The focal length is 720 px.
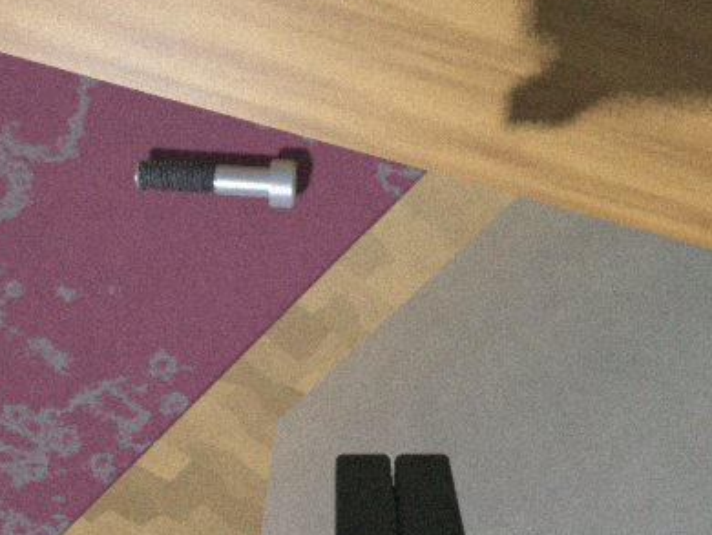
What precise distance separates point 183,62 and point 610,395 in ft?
1.66

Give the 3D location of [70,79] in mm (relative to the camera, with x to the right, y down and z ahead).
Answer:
(-89, -59, 228)

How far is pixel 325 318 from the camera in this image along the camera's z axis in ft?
3.63

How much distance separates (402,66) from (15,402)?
191mm

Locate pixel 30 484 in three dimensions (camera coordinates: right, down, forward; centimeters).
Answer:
(-13.2, 8.8, 29.5)

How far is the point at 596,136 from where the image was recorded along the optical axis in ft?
0.78

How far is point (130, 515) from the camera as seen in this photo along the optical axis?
4.148 ft

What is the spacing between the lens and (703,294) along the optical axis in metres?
0.61

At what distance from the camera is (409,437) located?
828 millimetres

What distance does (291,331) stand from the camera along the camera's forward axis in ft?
3.65

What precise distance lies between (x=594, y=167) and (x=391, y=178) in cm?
6.8

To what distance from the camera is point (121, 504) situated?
1254mm

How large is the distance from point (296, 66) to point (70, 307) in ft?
0.39

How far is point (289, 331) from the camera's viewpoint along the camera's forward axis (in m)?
1.11

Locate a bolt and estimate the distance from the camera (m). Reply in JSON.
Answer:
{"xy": [223, 179], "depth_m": 0.229}
